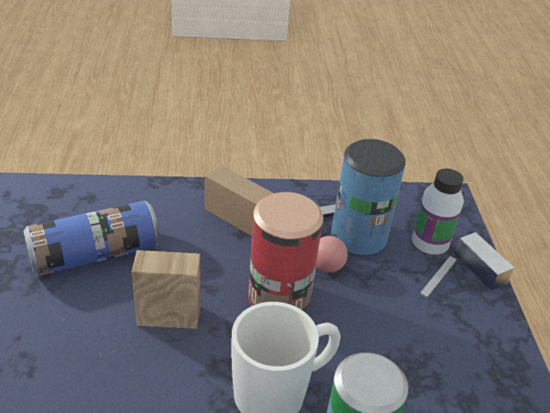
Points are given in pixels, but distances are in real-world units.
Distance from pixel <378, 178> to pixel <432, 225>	107 millimeters
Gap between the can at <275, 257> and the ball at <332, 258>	22 millimeters
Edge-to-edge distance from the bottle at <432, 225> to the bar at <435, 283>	10 millimeters
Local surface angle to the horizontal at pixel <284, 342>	87°
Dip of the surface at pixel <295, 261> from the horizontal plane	90°
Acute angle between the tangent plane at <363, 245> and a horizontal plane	90°
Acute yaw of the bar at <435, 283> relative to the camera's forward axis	33°
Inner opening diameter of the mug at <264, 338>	66 millimeters
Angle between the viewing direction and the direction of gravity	50°
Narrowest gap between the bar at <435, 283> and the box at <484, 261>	5 millimeters
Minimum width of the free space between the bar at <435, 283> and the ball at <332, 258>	86 millimeters
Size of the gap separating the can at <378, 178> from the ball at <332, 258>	11 millimeters
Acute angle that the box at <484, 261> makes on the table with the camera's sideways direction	61°
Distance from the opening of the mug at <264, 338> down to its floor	79 millimeters
